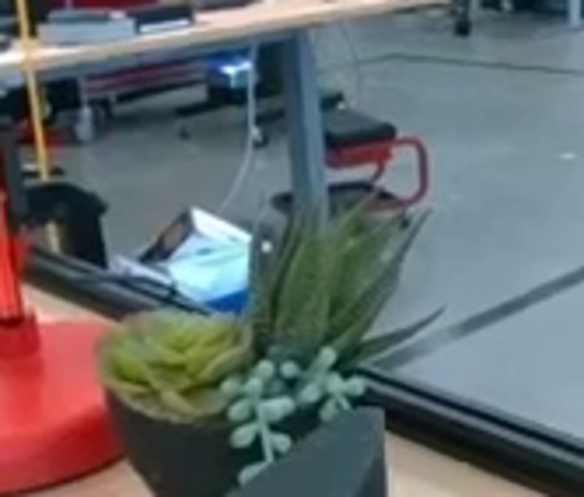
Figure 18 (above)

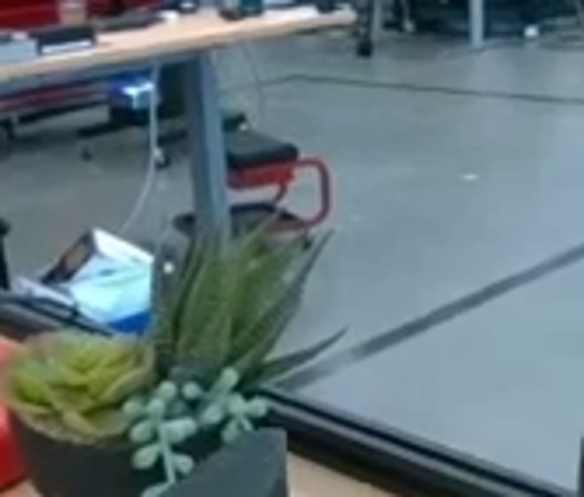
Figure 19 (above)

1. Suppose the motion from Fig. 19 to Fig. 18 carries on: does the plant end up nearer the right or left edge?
right
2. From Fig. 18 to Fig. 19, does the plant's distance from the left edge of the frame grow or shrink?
shrink
